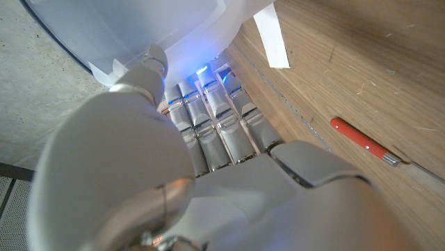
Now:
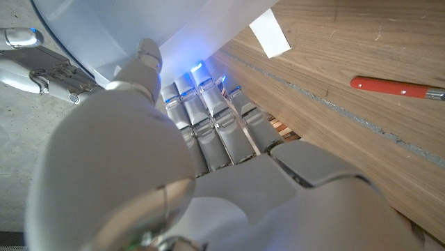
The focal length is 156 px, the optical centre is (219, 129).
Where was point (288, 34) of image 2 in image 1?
[289, 54]
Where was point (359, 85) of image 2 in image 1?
[336, 126]
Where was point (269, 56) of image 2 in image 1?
[271, 66]
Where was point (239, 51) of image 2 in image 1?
[246, 48]
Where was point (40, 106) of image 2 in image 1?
[36, 48]
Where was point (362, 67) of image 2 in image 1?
[343, 112]
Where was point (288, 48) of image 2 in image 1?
[288, 66]
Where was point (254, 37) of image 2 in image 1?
[261, 42]
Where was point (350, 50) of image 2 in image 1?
[337, 93]
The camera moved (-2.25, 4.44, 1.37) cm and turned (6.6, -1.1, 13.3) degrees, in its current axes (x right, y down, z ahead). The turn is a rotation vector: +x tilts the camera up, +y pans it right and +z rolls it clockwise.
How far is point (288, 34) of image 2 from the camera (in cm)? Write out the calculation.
Same point in image 1: (289, 54)
Lens distortion: small, but non-square pixels can throw off triangulation
Depth ≈ 32.2 cm
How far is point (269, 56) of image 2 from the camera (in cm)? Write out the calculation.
Same point in image 1: (271, 66)
Lens distortion: small, but non-square pixels can throw off triangulation
Depth ≈ 42.8 cm
